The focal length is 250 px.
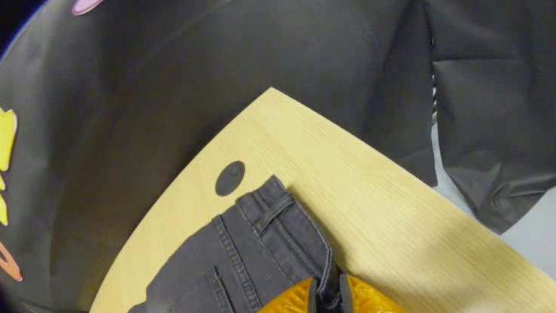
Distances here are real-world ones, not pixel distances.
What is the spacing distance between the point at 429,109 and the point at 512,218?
551 millimetres

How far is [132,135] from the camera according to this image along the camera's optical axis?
370mm

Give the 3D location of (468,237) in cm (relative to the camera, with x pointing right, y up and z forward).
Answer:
(11.1, -5.3, 10.2)

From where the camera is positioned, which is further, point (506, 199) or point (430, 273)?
point (506, 199)

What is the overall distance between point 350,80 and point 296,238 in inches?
15.41

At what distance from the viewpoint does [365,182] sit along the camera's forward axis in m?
0.178

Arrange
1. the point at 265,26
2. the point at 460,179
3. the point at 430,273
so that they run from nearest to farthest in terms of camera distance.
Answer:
the point at 430,273, the point at 265,26, the point at 460,179

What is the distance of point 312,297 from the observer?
0.104 meters

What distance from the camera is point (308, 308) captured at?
9.2 cm

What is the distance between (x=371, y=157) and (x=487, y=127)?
0.623 m

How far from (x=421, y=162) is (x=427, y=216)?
2.548 ft

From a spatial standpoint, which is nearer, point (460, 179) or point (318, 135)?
point (318, 135)

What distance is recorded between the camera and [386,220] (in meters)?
0.146

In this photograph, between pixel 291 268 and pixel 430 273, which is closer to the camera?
pixel 430 273

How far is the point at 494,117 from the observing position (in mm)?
471

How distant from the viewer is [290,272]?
151 mm

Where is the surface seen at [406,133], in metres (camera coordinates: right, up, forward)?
(0.378, 0.087, 0.646)

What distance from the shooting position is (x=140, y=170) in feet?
1.342

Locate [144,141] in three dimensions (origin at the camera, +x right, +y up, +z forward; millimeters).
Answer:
(-243, 36, 387)

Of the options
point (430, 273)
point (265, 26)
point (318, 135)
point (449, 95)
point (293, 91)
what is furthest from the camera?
point (449, 95)

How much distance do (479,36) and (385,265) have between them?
1.904ft

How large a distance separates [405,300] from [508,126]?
0.713 meters

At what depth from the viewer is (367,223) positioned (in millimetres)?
154
